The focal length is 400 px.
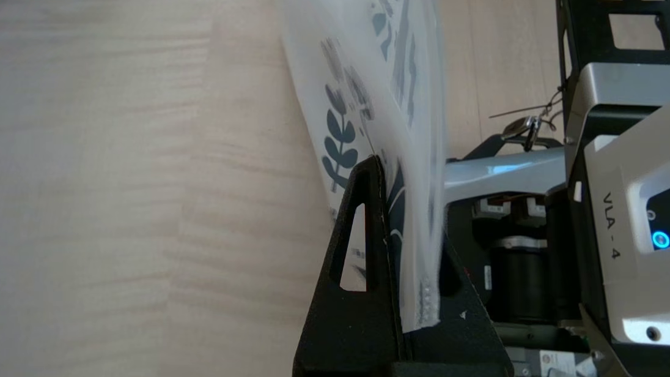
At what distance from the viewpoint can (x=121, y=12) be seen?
0.24 m

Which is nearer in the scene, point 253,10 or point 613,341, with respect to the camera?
point 253,10

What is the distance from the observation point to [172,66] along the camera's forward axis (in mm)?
231

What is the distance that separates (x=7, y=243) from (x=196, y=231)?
92 millimetres

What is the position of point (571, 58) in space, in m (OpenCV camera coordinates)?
(0.268, -0.147, 0.437)

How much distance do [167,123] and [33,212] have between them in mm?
78

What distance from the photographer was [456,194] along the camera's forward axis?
0.75 meters

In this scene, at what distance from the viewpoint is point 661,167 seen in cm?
30.3

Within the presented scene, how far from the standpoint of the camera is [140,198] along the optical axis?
20.4 cm

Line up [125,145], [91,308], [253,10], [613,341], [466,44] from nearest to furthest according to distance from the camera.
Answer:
[91,308], [125,145], [253,10], [613,341], [466,44]

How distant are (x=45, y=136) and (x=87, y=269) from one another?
80 millimetres

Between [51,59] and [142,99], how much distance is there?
0.06 meters

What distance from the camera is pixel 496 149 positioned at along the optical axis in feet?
2.64

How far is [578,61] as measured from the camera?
1.393ft

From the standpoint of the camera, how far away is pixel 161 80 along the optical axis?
8.98 inches

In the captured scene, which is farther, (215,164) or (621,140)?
(621,140)

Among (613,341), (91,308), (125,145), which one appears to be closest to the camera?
(91,308)

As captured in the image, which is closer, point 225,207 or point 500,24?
point 225,207

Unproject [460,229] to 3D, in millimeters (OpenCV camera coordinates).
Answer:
(233, 76, 735)

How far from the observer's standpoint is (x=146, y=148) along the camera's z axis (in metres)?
0.21

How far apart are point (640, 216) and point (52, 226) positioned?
0.43m

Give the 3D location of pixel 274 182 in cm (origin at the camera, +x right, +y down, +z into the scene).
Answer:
(-3.1, -0.3, 20.8)

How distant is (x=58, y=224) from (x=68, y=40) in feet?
0.37
